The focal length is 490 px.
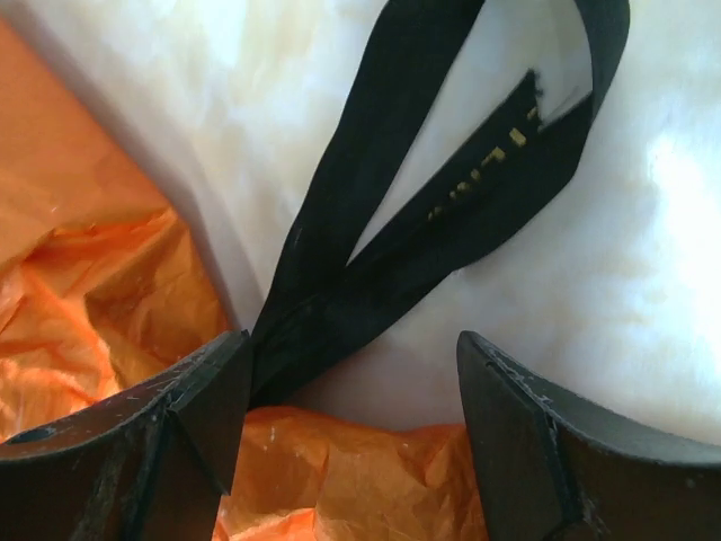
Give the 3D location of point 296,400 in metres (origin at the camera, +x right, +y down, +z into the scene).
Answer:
(-0.024, 0.050, 0.186)

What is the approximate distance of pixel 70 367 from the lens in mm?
161

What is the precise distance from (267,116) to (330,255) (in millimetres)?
50

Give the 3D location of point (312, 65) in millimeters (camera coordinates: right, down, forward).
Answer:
(-15, -63, 150)

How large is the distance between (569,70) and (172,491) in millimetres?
131

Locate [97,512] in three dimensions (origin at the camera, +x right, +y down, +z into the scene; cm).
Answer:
(-3.5, 3.2, 6.3)

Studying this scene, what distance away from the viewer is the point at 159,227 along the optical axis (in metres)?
0.172

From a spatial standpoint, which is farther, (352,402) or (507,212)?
(352,402)

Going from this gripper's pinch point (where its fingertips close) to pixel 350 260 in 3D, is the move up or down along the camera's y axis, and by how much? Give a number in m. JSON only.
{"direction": "up", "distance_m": 0.025}

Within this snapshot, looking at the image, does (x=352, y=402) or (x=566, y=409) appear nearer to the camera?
(x=566, y=409)

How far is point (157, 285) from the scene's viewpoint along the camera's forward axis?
6.74 inches

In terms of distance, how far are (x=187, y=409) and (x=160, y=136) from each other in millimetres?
122

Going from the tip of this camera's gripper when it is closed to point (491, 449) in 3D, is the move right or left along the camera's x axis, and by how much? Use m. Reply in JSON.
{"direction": "right", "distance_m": 0.033}

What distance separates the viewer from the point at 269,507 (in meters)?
0.139

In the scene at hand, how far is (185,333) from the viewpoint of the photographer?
173 millimetres

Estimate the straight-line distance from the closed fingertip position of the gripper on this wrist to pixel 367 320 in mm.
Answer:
15

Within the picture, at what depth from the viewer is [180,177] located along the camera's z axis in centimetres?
18.1

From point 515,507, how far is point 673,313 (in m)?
0.072

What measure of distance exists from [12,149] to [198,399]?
13.4 centimetres

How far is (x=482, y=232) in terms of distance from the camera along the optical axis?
0.468 ft

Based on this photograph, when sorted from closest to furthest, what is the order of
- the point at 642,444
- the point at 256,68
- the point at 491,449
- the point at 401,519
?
the point at 642,444 → the point at 491,449 → the point at 401,519 → the point at 256,68

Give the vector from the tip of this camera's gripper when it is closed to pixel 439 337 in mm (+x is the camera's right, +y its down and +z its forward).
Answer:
(29, 0, 8)

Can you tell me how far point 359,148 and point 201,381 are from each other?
0.275ft

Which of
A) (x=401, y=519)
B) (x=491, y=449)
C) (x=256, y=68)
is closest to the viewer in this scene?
(x=491, y=449)

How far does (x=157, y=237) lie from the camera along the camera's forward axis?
170 mm

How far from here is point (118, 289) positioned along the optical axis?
0.532 ft

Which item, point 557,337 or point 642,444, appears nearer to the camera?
point 642,444
